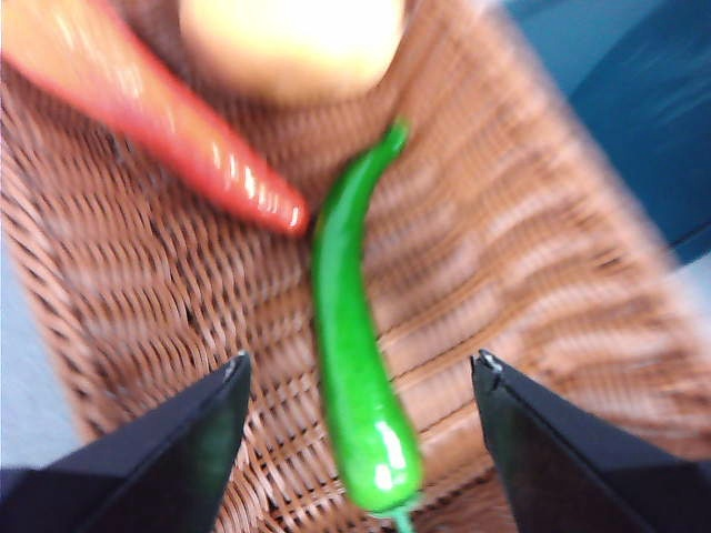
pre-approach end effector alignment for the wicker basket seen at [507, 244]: 6.1 cm to the right; 0.5 cm up.
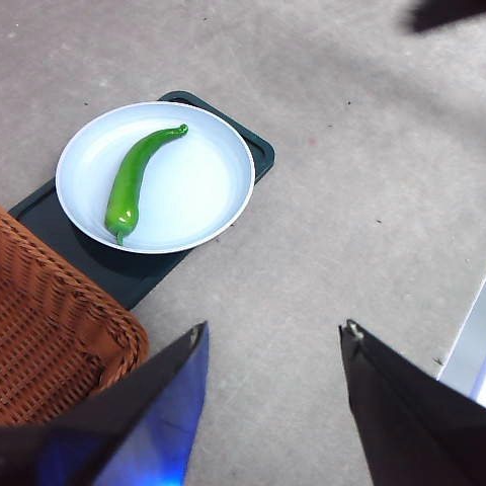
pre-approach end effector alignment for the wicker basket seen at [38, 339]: 20.3 cm to the left; 14.3 cm down.
